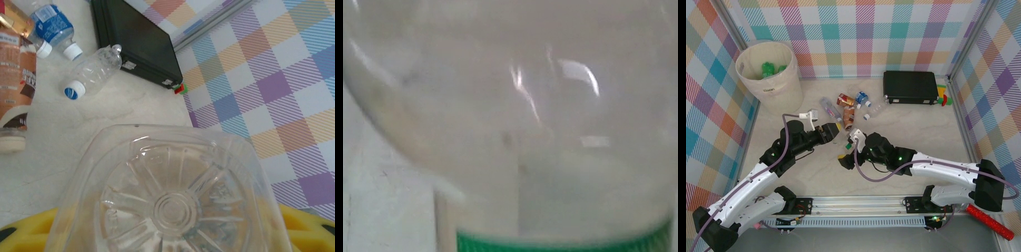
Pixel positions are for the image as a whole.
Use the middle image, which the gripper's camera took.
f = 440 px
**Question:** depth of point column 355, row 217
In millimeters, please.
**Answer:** 334mm

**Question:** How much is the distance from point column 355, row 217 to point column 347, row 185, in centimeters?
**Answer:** 2.8cm

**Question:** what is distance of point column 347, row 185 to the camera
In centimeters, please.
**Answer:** 34.8cm

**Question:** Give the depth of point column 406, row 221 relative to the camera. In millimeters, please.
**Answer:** 323mm

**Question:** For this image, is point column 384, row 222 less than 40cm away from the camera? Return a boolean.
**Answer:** true

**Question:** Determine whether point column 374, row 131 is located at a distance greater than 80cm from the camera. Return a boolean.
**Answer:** false

